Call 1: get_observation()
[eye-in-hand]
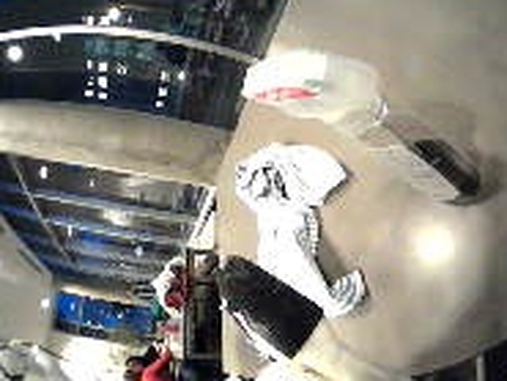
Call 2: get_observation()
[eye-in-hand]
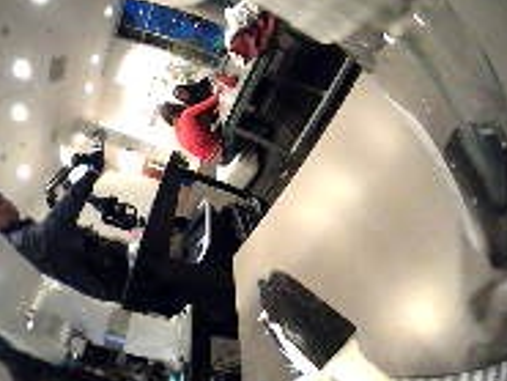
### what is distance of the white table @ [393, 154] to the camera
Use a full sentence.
In this image, the depth of the white table @ [393, 154] is roughly 20.9 cm.

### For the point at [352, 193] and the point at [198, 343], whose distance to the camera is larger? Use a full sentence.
Between the point at [352, 193] and the point at [198, 343], the more distant from the lens is the point at [198, 343].

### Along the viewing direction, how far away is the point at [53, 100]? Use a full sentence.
Seen from the camera, the point at [53, 100] lies at a depth of 314.4 cm.

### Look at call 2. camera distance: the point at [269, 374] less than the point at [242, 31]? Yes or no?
yes

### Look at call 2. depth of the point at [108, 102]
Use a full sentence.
The range from the camera to the point at [108, 102] is 516.5 cm.

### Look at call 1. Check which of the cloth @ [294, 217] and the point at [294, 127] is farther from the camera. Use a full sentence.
Between the cloth @ [294, 217] and the point at [294, 127], the more distant from the lens is the point at [294, 127].

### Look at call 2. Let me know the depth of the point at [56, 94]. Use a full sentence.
From the lens, the point at [56, 94] is about 318.1 cm away.

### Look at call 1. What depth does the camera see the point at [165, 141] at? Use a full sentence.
The z-distance from the camera to the point at [165, 141] is 176.4 cm.

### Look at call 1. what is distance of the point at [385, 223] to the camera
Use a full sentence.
Along the camera's viewing axis, the point at [385, 223] is 26.4 cm out.

